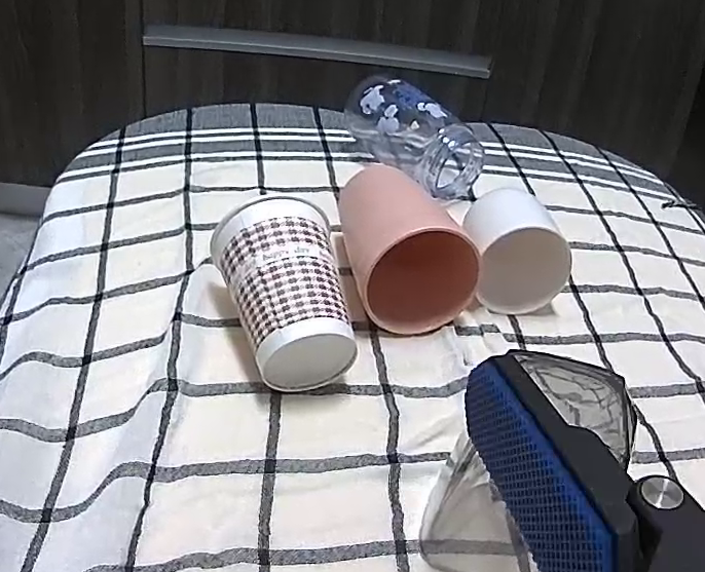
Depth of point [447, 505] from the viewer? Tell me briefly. I'd estimate 9.8 inches.
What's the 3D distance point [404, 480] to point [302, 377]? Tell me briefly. I get 2.9 inches.
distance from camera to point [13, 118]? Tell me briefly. Around 40.1 inches.
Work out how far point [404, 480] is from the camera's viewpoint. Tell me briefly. I'd say 11.7 inches.
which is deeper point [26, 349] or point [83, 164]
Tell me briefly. Point [83, 164] is further away.
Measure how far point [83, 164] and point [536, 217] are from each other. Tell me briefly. Roughly 14.0 inches.
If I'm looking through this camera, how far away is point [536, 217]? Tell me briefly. I'd say 15.1 inches.
